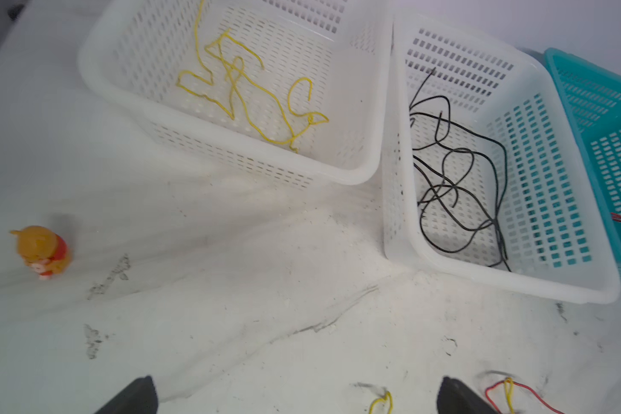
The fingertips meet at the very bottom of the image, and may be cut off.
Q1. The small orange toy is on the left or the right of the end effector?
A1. left

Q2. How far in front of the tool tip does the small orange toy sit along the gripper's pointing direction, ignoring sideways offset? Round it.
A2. approximately 14 cm

